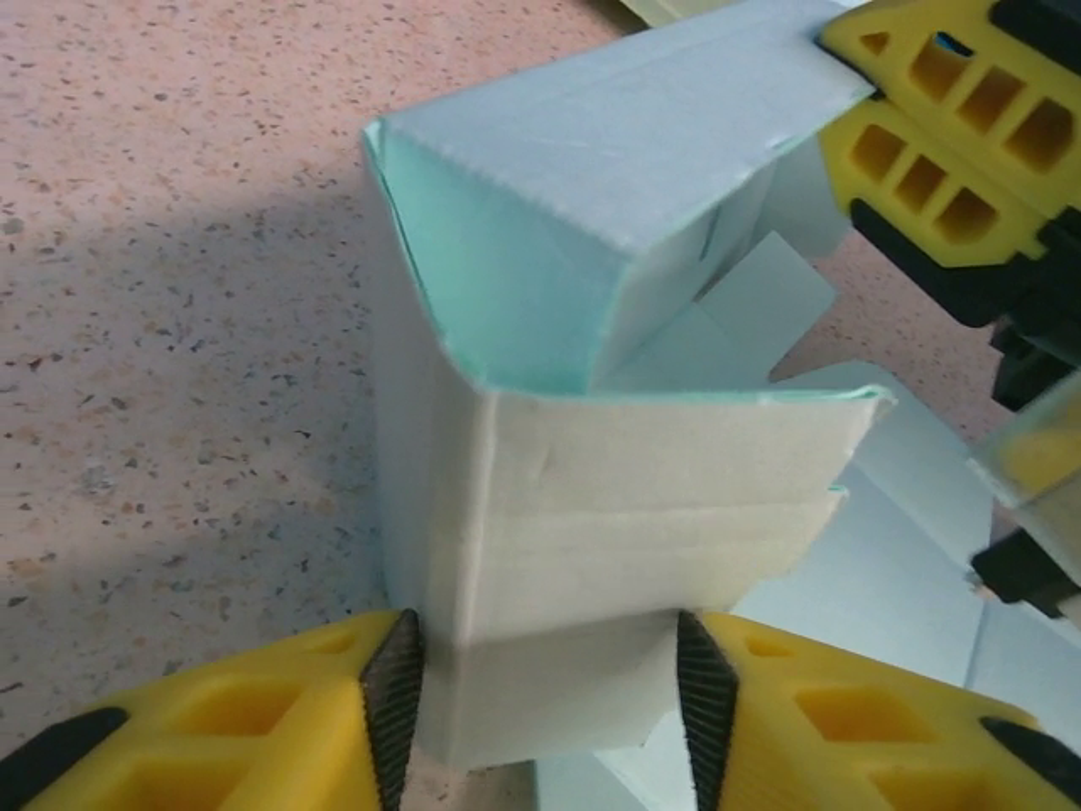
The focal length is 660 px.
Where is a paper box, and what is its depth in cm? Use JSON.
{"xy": [576, 497], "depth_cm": 7.2}
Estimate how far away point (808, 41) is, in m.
0.139
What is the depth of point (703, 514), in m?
0.078
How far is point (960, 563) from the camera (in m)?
0.224
